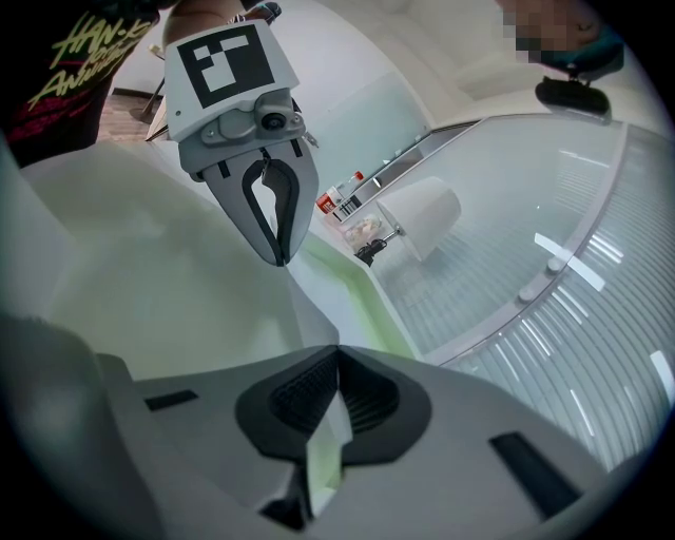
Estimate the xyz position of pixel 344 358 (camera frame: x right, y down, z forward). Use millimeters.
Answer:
(7, 57, 97)

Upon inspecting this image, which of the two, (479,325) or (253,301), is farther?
(479,325)

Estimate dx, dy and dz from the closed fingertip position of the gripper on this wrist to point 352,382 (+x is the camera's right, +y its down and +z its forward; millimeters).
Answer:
(19, 17, -19)

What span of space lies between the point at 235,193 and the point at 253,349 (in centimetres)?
13.8

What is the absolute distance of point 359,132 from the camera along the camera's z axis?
129.9 centimetres

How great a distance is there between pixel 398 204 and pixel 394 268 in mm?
252

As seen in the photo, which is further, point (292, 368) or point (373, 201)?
point (373, 201)

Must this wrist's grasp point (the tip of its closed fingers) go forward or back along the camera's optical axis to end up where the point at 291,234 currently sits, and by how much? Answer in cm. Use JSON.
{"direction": "forward", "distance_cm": 3.1}

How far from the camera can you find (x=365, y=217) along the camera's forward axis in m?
0.685

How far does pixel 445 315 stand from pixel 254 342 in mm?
388

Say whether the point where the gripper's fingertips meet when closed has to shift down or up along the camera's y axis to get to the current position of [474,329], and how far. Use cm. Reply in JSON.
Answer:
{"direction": "down", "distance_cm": 6.3}

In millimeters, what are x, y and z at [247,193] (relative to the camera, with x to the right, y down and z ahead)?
(-67, -59, 110)

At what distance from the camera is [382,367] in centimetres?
7.4

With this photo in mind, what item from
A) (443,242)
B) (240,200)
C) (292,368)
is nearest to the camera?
(292,368)

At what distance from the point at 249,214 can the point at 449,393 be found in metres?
0.159

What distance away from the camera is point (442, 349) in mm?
265

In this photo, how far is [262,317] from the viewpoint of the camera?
0.511ft

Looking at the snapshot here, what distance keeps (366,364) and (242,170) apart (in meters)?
0.155

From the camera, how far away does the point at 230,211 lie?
108 mm

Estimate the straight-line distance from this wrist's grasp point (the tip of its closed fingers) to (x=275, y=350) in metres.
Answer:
0.071

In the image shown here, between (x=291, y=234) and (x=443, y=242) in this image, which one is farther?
(x=443, y=242)

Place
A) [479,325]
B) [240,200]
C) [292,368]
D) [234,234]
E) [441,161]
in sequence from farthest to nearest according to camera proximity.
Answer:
[441,161], [479,325], [234,234], [240,200], [292,368]

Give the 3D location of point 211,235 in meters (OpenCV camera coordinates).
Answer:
(-0.138, -0.039, 0.155)

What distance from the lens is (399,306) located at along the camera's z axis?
437 millimetres

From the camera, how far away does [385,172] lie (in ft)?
5.031

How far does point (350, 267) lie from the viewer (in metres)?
0.339

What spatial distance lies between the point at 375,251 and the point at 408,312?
19.2cm
